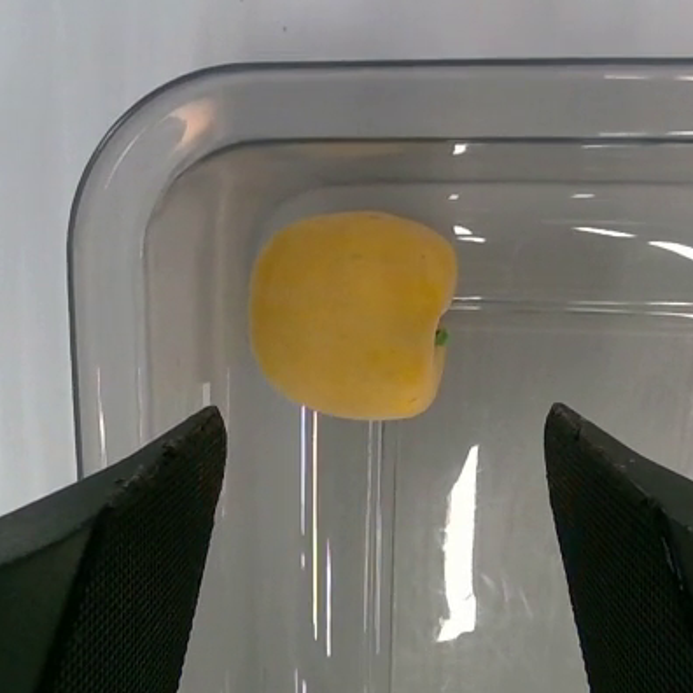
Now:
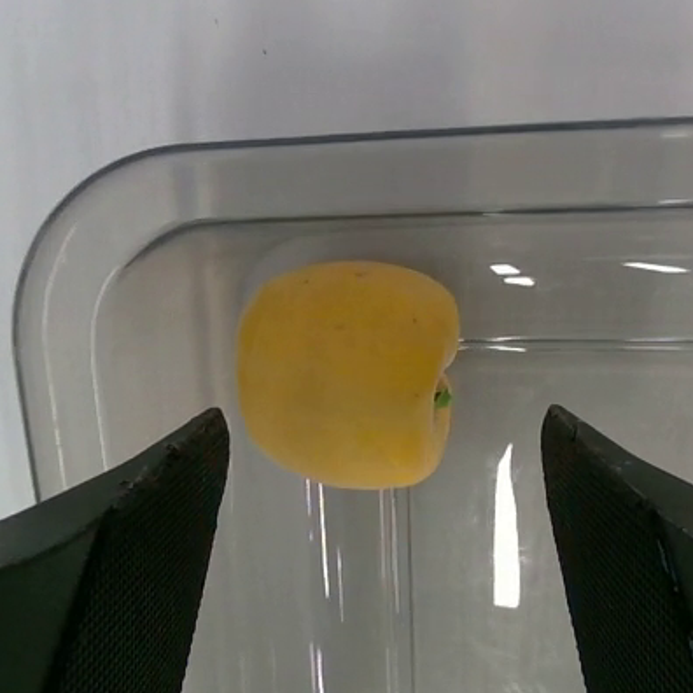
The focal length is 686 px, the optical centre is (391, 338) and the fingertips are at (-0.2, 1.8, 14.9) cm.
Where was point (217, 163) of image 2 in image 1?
[254, 84]
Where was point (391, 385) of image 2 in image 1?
[396, 318]
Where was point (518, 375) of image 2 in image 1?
[502, 334]
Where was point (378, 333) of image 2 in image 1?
[390, 265]
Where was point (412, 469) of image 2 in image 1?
[408, 402]
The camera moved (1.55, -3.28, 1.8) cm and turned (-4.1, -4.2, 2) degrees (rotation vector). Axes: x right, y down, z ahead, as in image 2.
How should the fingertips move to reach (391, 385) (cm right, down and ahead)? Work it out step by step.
Same point in image 1: (396, 318)
Lens distortion: small
With the camera's turn undone = (396, 318) rotated by (4.1, 4.2, -2) degrees = (445, 267)
Parallax in y = 267 - 385 = -118 px
Pixels from centre = 267 - 338 = -71 px
Depth = (focal length × move down - pixels from centre × move ahead) / parallax = (686 × (-3.28) - (-71) × 1.8) / (-118) = (-2250.08 - (-127.8)) / (-118) = -2122.28 / (-118) = 18.0 cm
Right of the camera = (x - centre x) × depth / focal length = (391 - 391) × 18.0 / 686 = 0.0 cm
Down from the camera = (y - centre y) × depth / focal length = (385 - 338) × 18.0 / 686 = 1.2 cm
From the fingertips = (right, down, depth) - fingertips = (0.0, 1.2, 18.0) - (-0.2, 1.8, 14.9) = (0.2, -0.6, 3.1) cm
Between the fingers? no
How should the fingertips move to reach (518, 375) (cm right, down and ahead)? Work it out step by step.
Same point in image 1: (502, 334)
Lens distortion: small
With the camera's turn undone = (502, 334) rotated by (4.1, 4.2, -2) degrees = (554, 280)
Parallax in y = 280 - 375 = -95 px
Pixels from centre = 280 - 338 = -58 px
Depth = (focal length × move down - pixels from centre × move ahead) / parallax = (686 × (-3.28) - (-58) × 1.8) / (-95) = (-2250.08 - (-104.4)) / (-95) = -2145.68 / (-95) = 22.6 cm
Right of the camera = (x - centre x) × depth / focal length = (518 - 391) × 22.6 / 686 = 4.2 cm
Down from the camera = (y - centre y) × depth / focal length = (375 - 338) × 22.6 / 686 = 1.2 cm
From the fingertips = (right, down, depth) - fingertips = (4.2, 1.2, 22.6) - (-0.2, 1.8, 14.9) = (4.4, -0.6, 7.7) cm
Between the fingers? no
